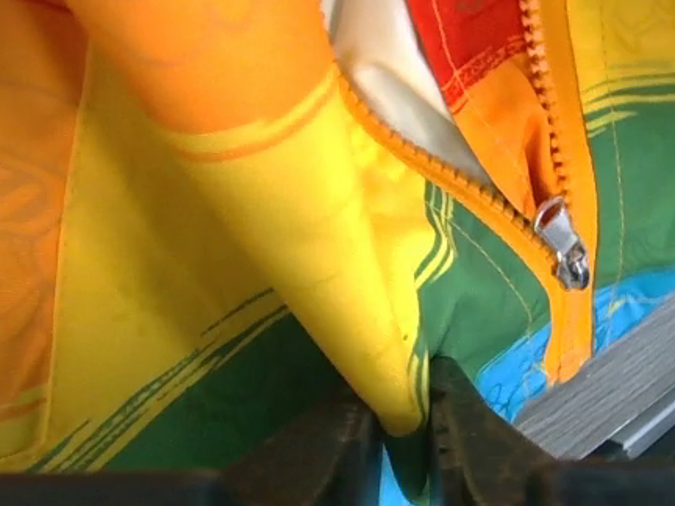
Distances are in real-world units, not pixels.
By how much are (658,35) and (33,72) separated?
0.109m

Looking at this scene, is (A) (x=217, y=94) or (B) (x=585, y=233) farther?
(B) (x=585, y=233)

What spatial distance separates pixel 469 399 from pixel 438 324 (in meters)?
0.023

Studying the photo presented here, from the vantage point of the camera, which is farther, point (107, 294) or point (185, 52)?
point (107, 294)

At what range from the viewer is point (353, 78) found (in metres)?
0.125

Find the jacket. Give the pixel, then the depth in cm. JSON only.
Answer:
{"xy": [141, 100], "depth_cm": 8.1}

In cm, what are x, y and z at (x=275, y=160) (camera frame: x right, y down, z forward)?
(-0.7, -1.1, 8.5)

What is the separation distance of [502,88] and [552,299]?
4.9cm

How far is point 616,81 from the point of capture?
0.132 m

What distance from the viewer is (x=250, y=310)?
0.124m

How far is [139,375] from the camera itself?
117mm

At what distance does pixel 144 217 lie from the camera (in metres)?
0.114

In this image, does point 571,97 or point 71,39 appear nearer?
point 71,39

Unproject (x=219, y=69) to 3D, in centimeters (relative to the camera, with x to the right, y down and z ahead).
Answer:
(-1.3, -2.0, 7.7)

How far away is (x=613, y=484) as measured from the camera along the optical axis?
3.2 cm

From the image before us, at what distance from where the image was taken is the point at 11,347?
0.347 ft

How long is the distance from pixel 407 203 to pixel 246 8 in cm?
5.8

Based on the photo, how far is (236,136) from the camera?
0.082m
